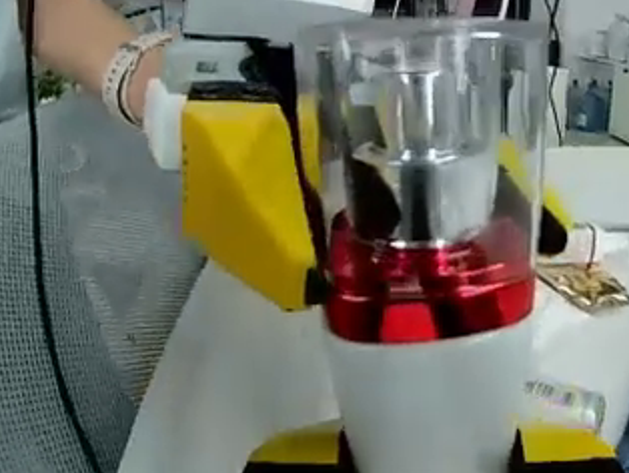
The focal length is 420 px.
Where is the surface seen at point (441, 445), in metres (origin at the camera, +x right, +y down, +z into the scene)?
(0.023, 0.041, 0.073)

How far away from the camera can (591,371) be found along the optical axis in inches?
7.02

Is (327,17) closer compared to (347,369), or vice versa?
(347,369)

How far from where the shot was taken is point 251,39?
15.1 cm

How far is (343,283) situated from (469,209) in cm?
2.3

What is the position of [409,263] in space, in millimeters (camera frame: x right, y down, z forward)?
(14, 4, 62)

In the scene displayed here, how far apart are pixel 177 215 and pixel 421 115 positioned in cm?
34.6

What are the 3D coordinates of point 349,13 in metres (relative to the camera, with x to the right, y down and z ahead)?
(0.009, -0.090, 0.154)

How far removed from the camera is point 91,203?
11.24 inches

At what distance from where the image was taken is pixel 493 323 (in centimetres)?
6.3

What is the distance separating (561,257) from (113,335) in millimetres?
322

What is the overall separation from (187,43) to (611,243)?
11.65 inches

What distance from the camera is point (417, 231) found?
61mm

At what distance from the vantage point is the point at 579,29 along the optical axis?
3.191m

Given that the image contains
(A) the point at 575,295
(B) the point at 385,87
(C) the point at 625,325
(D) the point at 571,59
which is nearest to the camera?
(B) the point at 385,87

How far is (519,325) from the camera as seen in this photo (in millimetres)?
65

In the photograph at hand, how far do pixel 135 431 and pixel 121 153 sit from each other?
225 millimetres

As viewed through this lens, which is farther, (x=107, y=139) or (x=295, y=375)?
(x=107, y=139)

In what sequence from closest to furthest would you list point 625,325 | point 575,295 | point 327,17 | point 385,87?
point 385,87 → point 327,17 → point 625,325 → point 575,295

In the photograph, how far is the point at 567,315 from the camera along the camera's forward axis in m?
0.222

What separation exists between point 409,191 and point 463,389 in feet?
0.119

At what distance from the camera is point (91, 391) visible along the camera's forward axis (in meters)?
0.216

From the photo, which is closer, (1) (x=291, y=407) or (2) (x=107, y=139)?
(1) (x=291, y=407)
